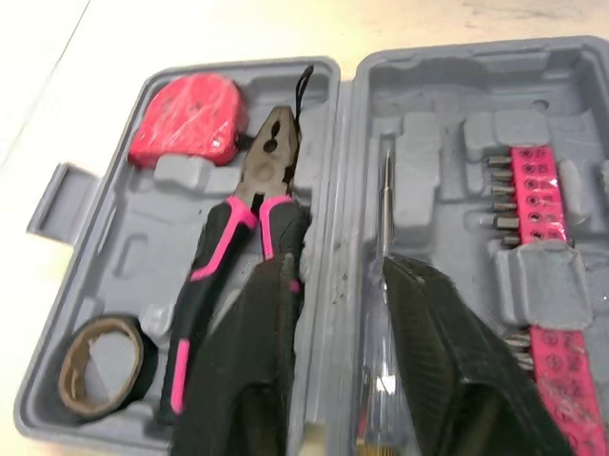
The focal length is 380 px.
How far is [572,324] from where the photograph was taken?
0.418 ft

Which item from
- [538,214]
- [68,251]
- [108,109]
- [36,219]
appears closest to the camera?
[538,214]

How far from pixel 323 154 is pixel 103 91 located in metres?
0.178

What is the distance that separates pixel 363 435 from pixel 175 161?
0.153 m

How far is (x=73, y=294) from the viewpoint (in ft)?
0.557

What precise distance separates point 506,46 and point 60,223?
23.2cm

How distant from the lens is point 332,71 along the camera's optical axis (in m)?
0.197

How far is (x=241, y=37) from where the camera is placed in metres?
0.254

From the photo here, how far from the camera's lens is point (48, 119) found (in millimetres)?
256

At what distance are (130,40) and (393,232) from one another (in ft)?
0.828

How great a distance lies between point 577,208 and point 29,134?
1.047 feet

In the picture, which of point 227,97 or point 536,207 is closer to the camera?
point 536,207

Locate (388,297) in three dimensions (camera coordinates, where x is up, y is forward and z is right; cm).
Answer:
(-1.8, 9.7, 2.1)

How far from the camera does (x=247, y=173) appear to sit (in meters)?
0.183

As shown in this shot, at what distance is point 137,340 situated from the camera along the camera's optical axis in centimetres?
15.6

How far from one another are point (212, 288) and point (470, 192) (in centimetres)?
11.8

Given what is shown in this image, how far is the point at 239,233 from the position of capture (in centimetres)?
16.7

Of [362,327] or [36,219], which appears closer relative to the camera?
[362,327]

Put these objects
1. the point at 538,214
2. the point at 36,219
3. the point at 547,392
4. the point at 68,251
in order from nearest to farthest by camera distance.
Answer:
the point at 547,392 → the point at 538,214 → the point at 36,219 → the point at 68,251

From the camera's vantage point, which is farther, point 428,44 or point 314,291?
point 428,44

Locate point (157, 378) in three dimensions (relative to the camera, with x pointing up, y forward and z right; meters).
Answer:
(-0.061, 0.153, -0.061)

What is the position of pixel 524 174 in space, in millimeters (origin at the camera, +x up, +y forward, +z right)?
(23, 156, 91)

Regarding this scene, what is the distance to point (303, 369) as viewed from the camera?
0.453 ft
